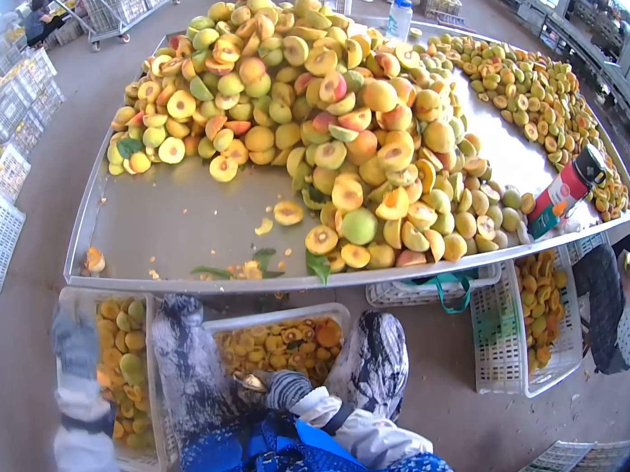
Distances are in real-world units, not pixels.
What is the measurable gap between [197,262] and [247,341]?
240 mm

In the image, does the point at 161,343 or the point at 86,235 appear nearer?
the point at 161,343

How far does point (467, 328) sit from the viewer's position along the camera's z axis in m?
0.871

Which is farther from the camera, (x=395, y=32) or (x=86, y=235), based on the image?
(x=395, y=32)

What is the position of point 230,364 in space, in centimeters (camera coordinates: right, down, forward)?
(-19.9, 32.2, 61.6)

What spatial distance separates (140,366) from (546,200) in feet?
3.753

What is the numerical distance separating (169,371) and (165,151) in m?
0.510

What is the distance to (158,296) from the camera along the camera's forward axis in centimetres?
65.8

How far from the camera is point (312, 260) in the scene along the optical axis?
1.714 ft

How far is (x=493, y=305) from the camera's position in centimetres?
79.9

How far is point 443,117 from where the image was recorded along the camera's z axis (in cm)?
54.9

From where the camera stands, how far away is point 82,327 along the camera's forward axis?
0.891ft

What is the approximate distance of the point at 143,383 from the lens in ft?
1.870

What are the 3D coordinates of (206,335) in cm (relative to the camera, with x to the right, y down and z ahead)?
(-23.4, 22.7, 56.0)

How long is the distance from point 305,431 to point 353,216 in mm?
362

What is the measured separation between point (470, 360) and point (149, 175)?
1.194 m

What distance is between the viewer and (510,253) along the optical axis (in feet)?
1.697

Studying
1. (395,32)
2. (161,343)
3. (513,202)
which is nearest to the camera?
(161,343)

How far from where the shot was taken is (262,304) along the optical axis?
0.893 metres

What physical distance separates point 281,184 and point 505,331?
32.23 inches

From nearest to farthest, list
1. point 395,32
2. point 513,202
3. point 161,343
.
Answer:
1. point 161,343
2. point 513,202
3. point 395,32

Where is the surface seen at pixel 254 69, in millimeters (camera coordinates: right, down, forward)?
(-119, -346, 495)

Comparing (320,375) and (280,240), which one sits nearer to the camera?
(280,240)
